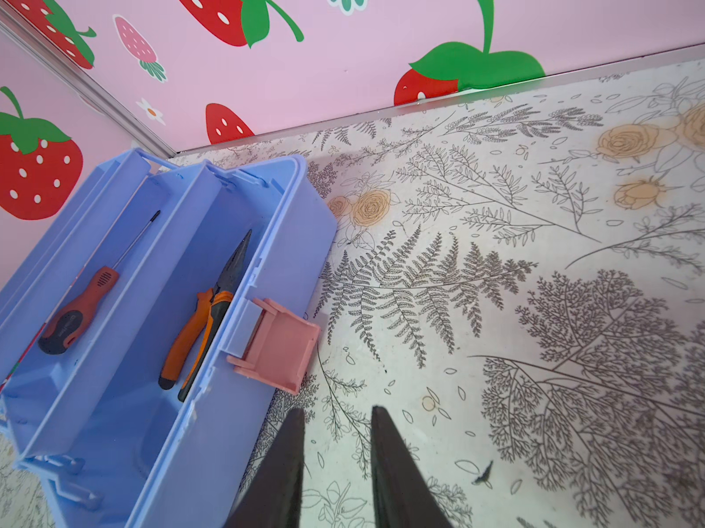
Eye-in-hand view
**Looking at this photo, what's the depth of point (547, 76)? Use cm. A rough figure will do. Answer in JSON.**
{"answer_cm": 27}

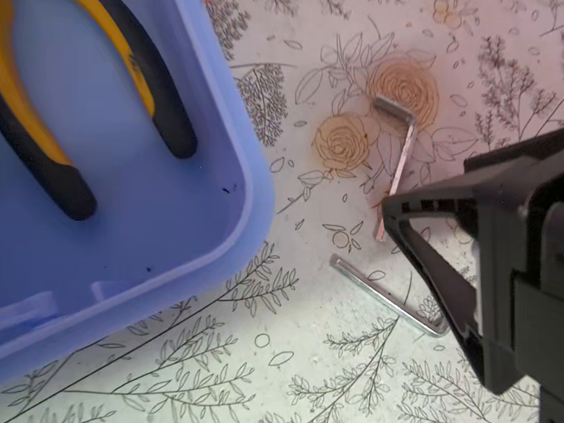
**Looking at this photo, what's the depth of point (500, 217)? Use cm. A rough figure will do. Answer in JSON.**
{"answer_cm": 10}

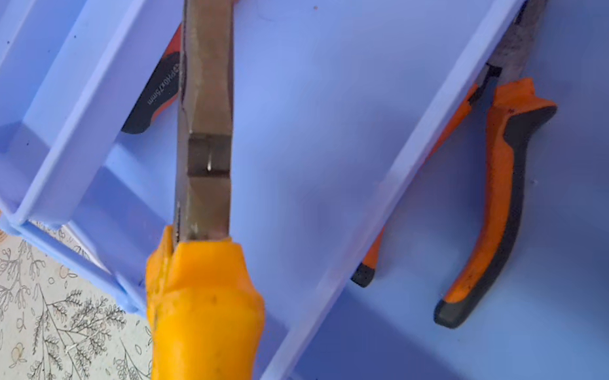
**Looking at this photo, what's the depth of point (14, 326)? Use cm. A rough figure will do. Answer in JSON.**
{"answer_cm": 29}

